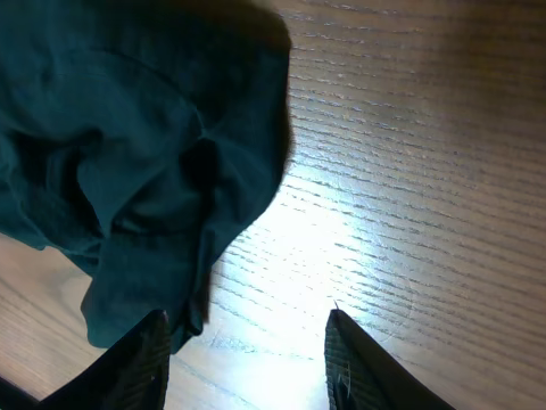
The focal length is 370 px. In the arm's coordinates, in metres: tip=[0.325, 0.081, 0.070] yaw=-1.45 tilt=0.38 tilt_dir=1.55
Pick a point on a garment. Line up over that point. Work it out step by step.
Garment: at (88, 112)
Spot straight below the gripper: (317, 216)
Error right in the picture ≈ -0.112 m
Error up in the picture ≈ 0.043 m
Picture right, in the arm's axes = (cos(yaw), sin(yaw)) = (cos(-1.45), sin(-1.45)) = (0.121, -0.993)
Picture up, in the arm's axes = (-sin(yaw), cos(yaw)) = (0.993, 0.121)
Move = error right × picture right + error up × picture up = -0.112 × (0.121, -0.993) + 0.043 × (0.993, 0.121) = (0.029, 0.116) m
New position = tip + move = (0.325, 0.081) + (0.029, 0.116) = (0.354, 0.197) m
Length of the move = √(0.029² + 0.116²) = 0.120 m
Already lined up (within 0.02 m)? 0.120 ≥ 0.02, so no
